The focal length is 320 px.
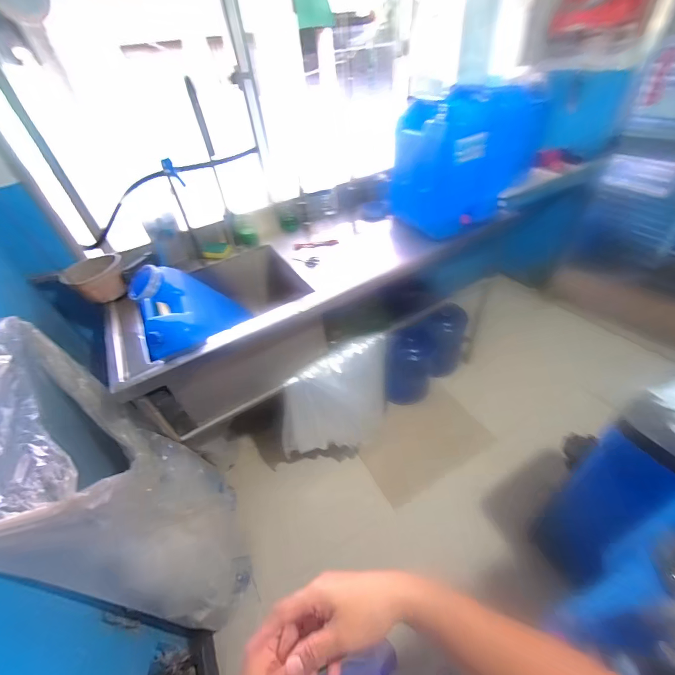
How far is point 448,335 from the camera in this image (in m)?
1.602

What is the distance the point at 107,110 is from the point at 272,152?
22.25 inches

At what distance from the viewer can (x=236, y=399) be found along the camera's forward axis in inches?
40.70

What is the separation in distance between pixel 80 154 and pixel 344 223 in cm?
99.4

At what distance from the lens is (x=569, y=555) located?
3.079ft

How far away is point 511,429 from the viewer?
1564mm

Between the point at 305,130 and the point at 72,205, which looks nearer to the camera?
the point at 72,205

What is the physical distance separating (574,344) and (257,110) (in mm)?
1631

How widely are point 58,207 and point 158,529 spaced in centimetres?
108.5

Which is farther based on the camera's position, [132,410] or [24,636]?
[132,410]

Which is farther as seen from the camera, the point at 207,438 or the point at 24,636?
the point at 207,438

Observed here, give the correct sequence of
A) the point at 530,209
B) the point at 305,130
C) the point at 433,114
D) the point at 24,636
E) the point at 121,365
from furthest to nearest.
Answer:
the point at 530,209, the point at 305,130, the point at 433,114, the point at 121,365, the point at 24,636

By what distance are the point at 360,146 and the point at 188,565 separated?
5.444ft

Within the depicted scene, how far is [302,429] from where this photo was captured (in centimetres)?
128.0

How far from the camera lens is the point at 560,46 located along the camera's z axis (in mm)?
1568

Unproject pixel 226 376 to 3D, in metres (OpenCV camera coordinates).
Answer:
(-0.333, 0.119, 0.972)

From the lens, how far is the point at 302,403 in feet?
3.983

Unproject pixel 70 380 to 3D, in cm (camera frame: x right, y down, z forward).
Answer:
(-73.6, 11.8, 89.1)

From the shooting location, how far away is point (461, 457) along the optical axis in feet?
5.482

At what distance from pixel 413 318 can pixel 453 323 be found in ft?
0.648

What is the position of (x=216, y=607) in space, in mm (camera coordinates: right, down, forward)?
(-357, 795, 953)

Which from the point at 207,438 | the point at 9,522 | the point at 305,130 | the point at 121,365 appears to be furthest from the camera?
the point at 305,130

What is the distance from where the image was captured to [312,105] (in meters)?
1.327
